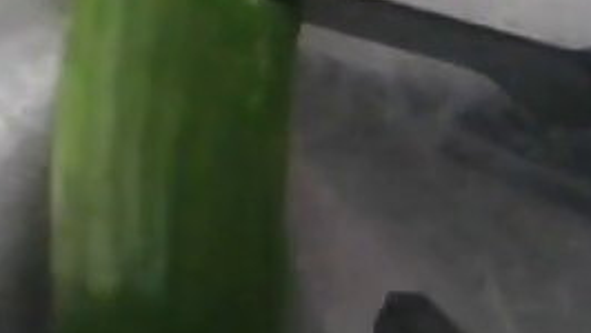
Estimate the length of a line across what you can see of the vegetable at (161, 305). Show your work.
Physical size: about 2.4 cm
Edge pixels: (54, 310), (287, 301)
Size in pixels = sqrt((287 - 54)^2 + (310 - 301)^2) = 233 px
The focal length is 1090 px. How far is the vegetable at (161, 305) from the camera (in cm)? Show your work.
Distance = focal length * physical size / size in pixels = 1090 * 2.4 / 233 = 11.2 cm
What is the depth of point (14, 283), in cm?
12.4
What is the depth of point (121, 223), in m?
0.108
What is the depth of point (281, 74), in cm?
11.4
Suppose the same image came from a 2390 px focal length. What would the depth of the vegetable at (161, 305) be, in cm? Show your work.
Distance = focal length * physical size / size in pixels = 2390 * 2.4 / 233 = 24.6 cm
